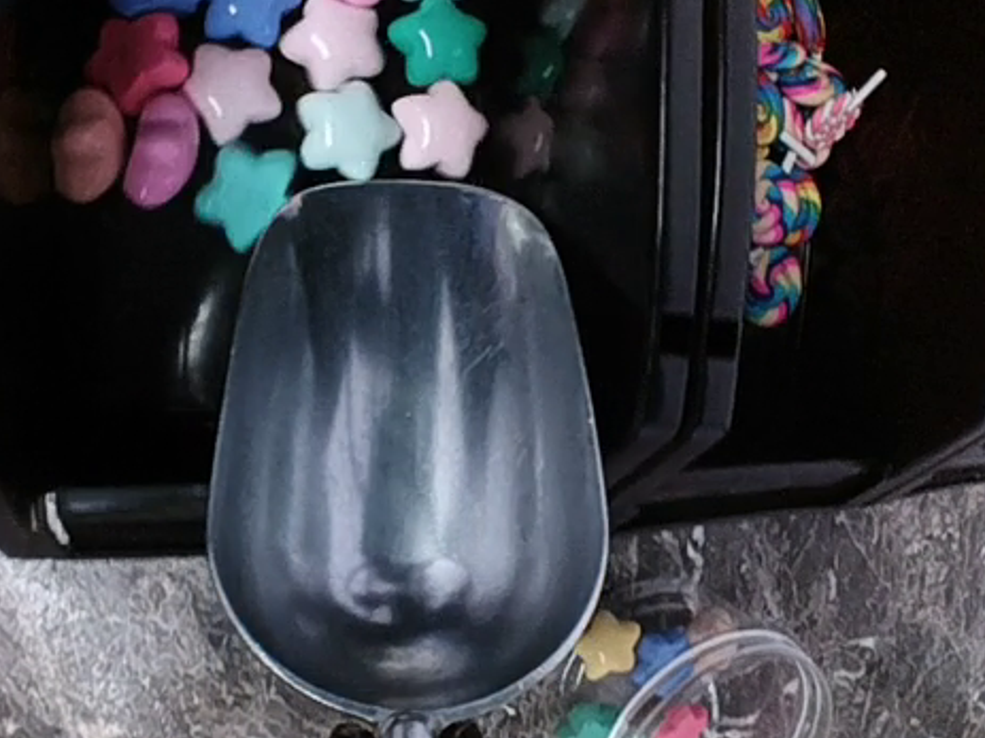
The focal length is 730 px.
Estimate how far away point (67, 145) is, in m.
0.135
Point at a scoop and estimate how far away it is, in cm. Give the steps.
Location: (409, 494)
Endpoints: (209, 537), (605, 537)
Span in the image = 605 − 209 = 396 px
Actual span ≈ 5.8 cm
Depth = focal length × actual span / span in the image = 730 × 5.8 / 396 = 10.7 cm
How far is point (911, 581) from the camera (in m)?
0.281
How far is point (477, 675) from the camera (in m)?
0.094
